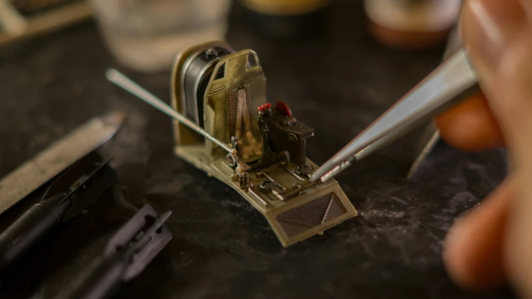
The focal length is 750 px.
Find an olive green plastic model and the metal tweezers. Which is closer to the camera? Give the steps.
Olive green plastic model: pixel (253, 140), depth ≈ 16.0 cm
Metal tweezers: pixel (408, 113), depth ≈ 13.8 cm
Comparison: 13.8 < 16.0
Closer: metal tweezers
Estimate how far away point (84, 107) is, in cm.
19.8
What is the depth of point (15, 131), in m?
0.187
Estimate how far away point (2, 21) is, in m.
0.226
